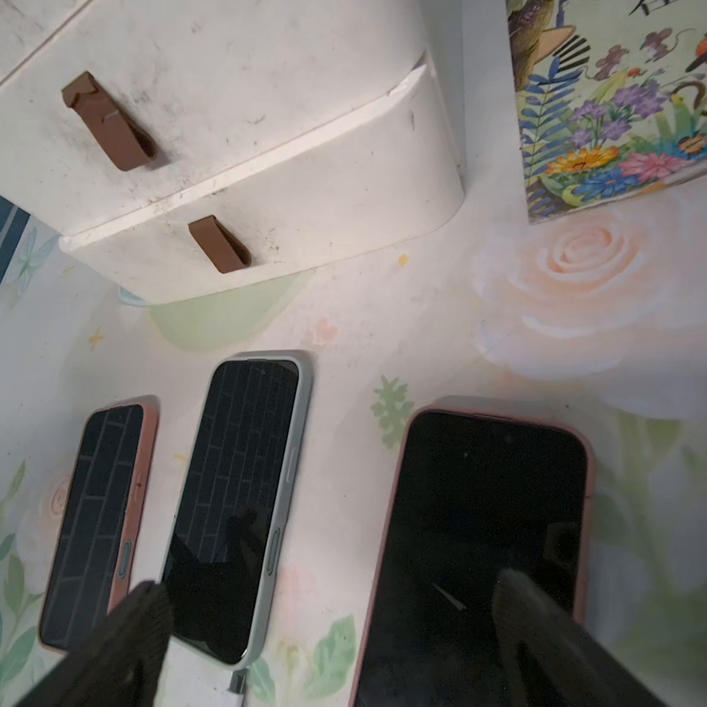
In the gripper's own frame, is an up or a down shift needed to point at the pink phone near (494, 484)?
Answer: down
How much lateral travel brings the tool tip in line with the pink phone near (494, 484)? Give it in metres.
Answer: 0.070 m right
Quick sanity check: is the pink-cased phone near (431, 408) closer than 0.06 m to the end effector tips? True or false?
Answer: false
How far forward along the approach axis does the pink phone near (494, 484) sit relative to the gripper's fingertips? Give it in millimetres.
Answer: ~63 mm
